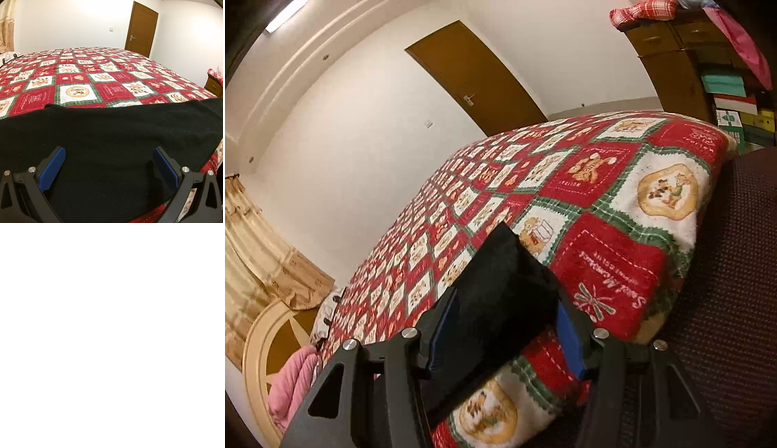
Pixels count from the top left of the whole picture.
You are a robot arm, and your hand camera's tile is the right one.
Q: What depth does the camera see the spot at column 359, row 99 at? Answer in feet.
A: 5.4 ft, roughly.
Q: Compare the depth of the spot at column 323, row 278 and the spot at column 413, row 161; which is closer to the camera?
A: Should be the spot at column 323, row 278.
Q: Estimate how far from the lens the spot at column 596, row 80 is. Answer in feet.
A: About 5.0 ft from the camera.
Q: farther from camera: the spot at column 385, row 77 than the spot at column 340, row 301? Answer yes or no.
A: Yes.
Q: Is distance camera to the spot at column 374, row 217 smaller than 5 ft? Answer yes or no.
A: No.
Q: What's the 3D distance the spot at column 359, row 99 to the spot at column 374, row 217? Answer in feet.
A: About 4.8 ft, straight-line.
